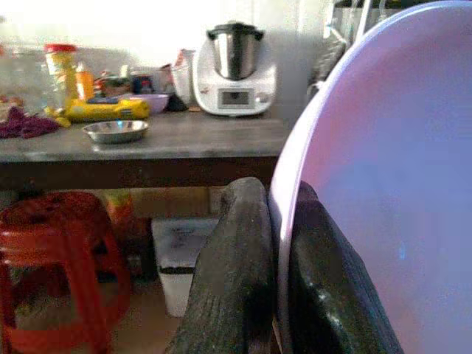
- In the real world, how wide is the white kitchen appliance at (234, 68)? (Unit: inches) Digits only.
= 11.1
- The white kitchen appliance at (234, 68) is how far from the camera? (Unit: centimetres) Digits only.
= 99.5
